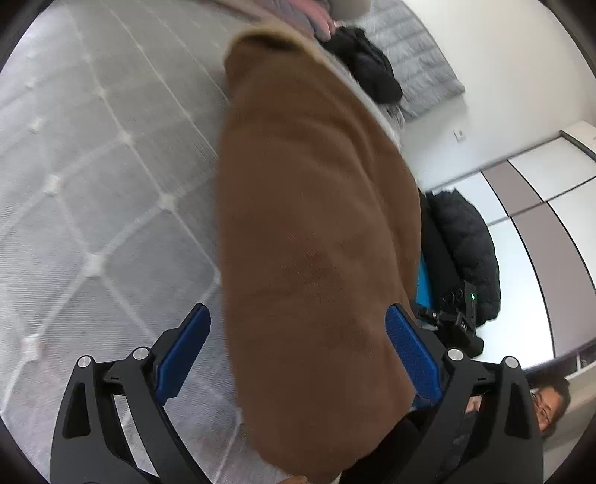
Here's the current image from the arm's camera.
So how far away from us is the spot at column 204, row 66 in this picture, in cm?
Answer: 21.4 cm.
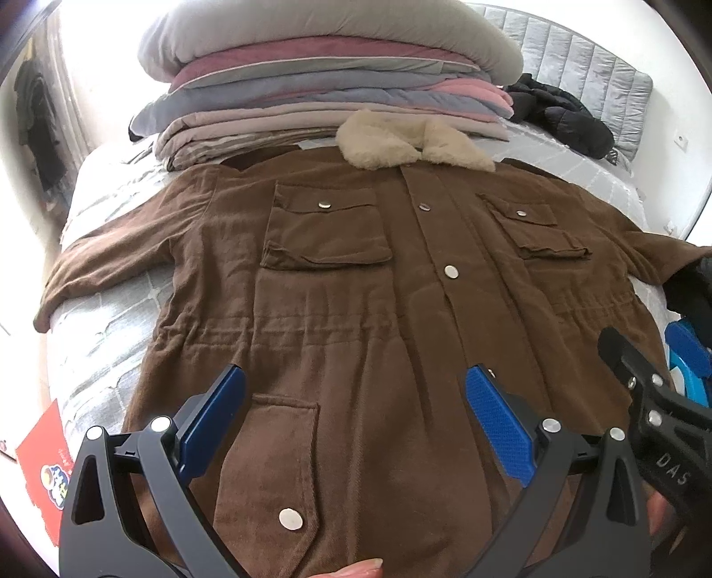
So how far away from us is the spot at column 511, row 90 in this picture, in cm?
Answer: 74.5 cm.
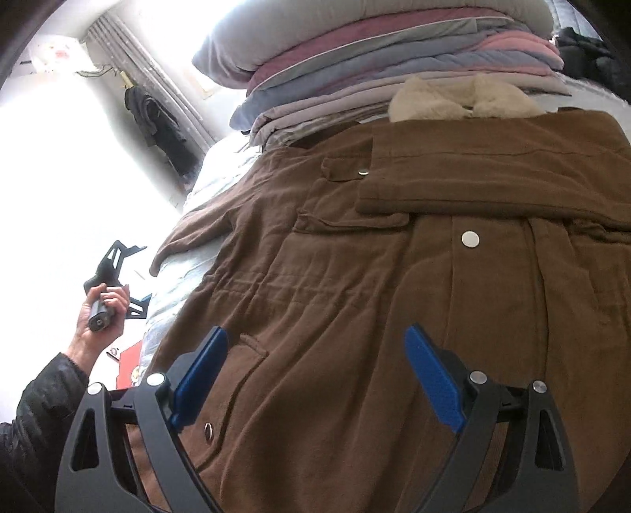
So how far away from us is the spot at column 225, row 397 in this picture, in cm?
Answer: 16.6 cm.
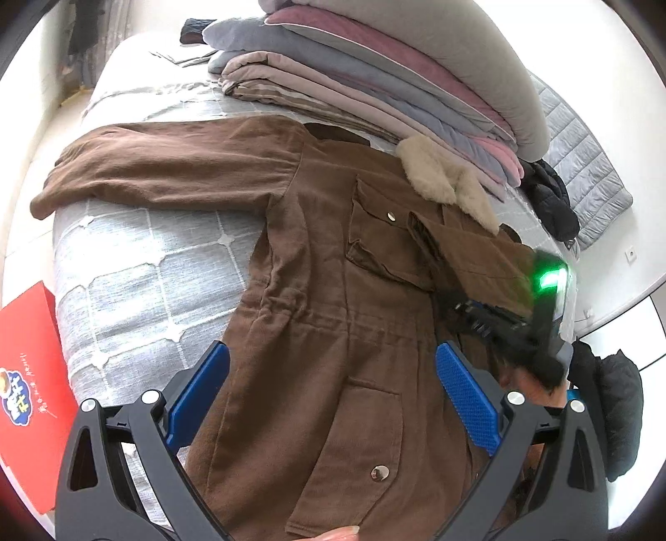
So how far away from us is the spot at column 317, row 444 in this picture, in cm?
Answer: 16.1 cm.
